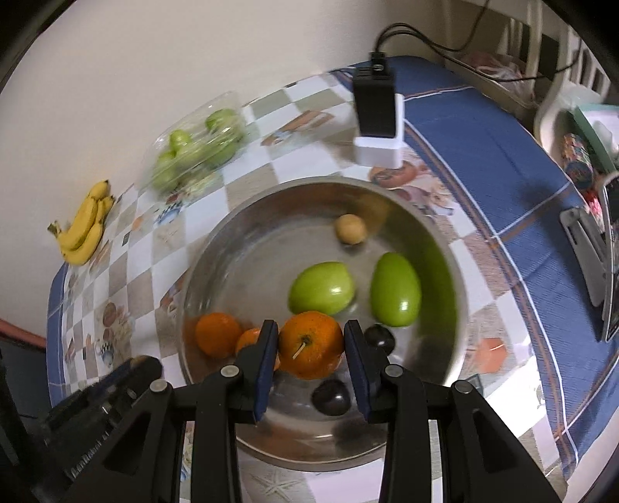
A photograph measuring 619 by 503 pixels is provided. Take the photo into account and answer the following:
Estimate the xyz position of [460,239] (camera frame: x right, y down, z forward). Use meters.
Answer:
(0.134, -0.023, 0.177)

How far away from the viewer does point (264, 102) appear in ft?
1.11

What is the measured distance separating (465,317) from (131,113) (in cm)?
55.4

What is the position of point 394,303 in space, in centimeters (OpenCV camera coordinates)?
(5.6, 2.5, 14.7)

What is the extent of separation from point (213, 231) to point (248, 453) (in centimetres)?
19.8

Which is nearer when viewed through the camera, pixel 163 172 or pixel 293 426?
pixel 293 426

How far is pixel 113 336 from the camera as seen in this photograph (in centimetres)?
25.9

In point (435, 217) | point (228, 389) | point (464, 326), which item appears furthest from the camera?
point (435, 217)

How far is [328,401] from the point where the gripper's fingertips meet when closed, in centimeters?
6.1

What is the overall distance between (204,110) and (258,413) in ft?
1.39

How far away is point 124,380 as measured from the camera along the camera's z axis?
100mm

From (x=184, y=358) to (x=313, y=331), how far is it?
0.447 feet

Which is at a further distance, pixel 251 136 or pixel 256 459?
pixel 251 136

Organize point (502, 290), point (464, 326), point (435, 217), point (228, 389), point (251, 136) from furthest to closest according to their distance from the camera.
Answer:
point (251, 136)
point (435, 217)
point (502, 290)
point (464, 326)
point (228, 389)

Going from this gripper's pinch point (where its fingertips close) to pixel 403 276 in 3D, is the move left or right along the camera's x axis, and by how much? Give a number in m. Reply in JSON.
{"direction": "right", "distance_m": 0.063}

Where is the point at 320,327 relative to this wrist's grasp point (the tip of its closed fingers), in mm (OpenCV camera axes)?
(5, -5, -11)

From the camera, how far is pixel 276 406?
173 mm

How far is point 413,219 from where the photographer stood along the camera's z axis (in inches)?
6.52

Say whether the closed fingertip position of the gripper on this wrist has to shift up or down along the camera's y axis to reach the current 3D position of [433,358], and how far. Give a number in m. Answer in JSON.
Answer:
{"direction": "down", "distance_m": 0.029}

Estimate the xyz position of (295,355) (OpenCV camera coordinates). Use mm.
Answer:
(-6, 44, 113)

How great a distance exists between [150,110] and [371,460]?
55.9cm

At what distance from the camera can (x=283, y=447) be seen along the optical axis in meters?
0.14

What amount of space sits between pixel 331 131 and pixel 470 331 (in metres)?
0.27

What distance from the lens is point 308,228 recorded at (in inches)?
8.66

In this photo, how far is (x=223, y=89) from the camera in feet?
1.04

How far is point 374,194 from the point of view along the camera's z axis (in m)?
0.18

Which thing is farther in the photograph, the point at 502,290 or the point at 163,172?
the point at 163,172
